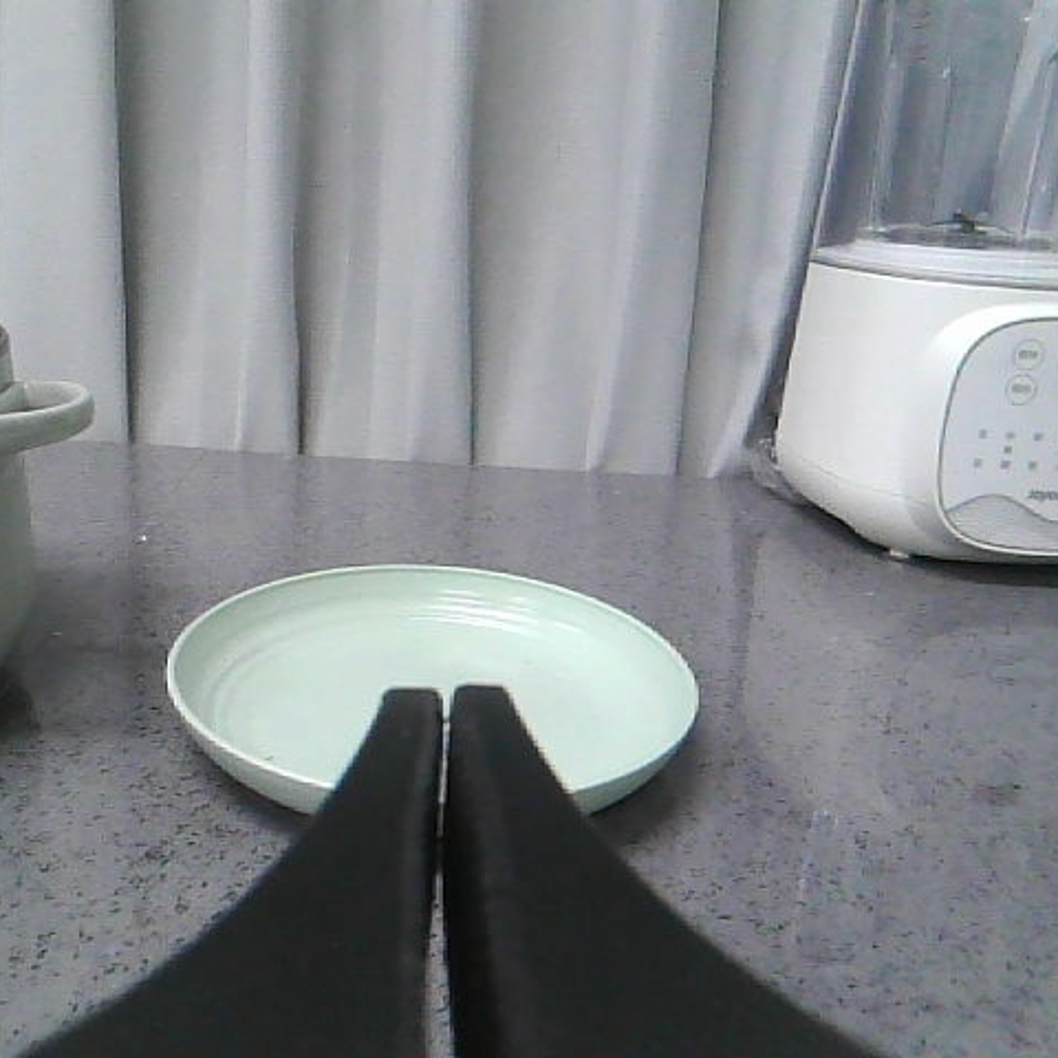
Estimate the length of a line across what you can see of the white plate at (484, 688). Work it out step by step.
Real size ≈ 19.1 cm
Endpoints: (170, 688), (695, 688)
Apparent size = 695 − 170 = 525 px
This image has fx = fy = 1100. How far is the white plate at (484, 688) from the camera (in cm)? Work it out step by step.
Depth = focal length × real size / apparent size = 1100 × 19.1 / 525 = 40.0 cm
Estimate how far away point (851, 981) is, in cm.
30.4
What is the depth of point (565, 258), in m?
0.784
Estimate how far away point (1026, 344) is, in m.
0.582
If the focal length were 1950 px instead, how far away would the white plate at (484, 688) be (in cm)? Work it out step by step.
Depth = focal length × real size / apparent size = 1950 × 19.1 / 525 = 70.9 cm
